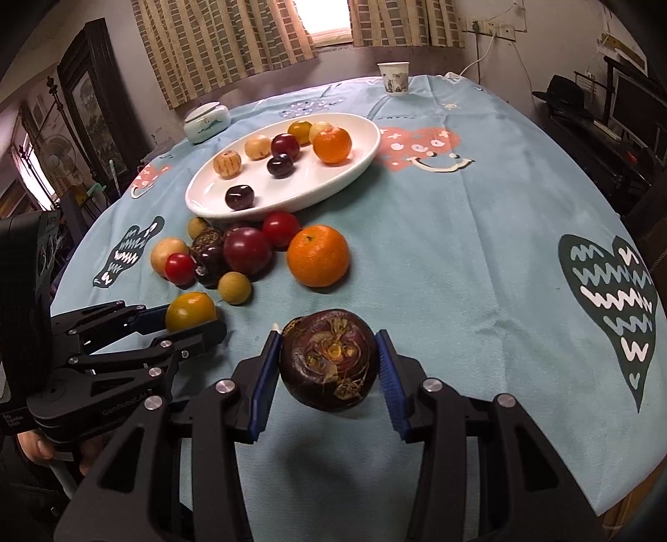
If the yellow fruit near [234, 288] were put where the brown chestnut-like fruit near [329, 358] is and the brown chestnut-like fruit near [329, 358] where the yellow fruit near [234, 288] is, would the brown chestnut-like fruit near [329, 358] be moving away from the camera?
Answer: yes
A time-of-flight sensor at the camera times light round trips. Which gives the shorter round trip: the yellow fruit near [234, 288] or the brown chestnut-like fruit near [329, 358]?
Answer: the brown chestnut-like fruit
